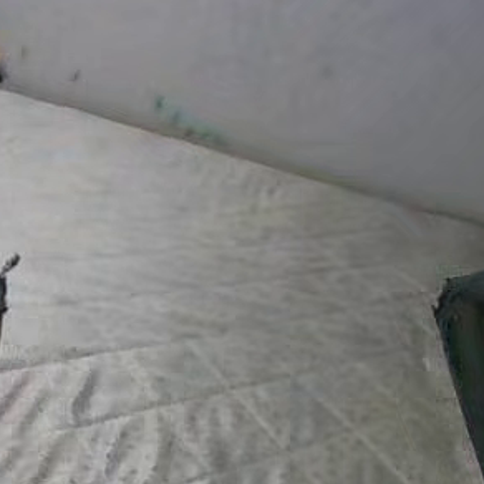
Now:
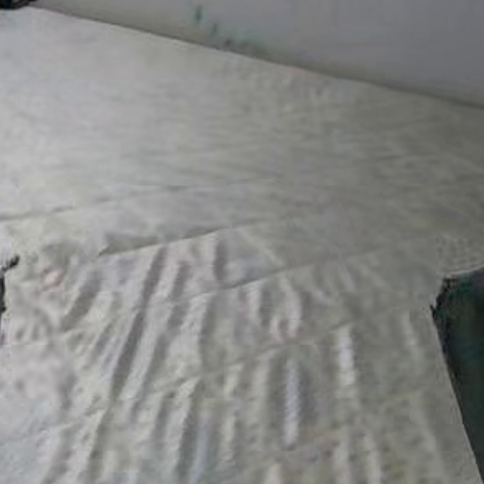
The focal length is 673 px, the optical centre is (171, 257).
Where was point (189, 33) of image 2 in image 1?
[149, 122]
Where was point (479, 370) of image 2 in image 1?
on the gripper
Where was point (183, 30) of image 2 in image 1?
[142, 118]
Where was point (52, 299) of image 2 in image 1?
out of view
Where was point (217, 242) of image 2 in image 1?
[93, 369]
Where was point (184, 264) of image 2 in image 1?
[46, 394]
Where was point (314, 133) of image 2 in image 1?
[248, 239]
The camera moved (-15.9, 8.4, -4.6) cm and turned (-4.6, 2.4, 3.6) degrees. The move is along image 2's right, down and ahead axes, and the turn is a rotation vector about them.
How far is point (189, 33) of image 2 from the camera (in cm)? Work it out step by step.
In image 1: (149, 122)
Lens distortion: small
Corrected for the turn = (149, 122) rotated by (4.6, -2.4, -3.6) degrees = (110, 67)
Shift in x = 110 − 189 = -79 px
Pixels from centre = 110 − 171 = -61 px
Depth = (focal length × move right − pixels from centre × move ahead) / shift = (673 × (-15.9) − (-61) × (-4.6)) / (-79) = (-10700.7 − 280.6) / (-79) = -10981.3 / (-79) = 139.0 cm
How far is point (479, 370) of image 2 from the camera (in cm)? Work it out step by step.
In image 1: it moves with the camera, so can't triangulate
Estimated depth ≈ 9.1 cm
